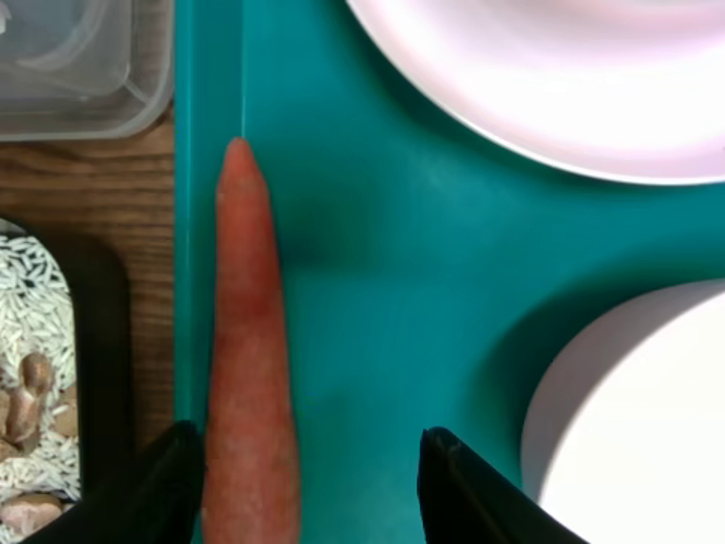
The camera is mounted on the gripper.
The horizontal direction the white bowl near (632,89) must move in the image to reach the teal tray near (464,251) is left.
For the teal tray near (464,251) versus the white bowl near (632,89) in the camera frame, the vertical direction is down.
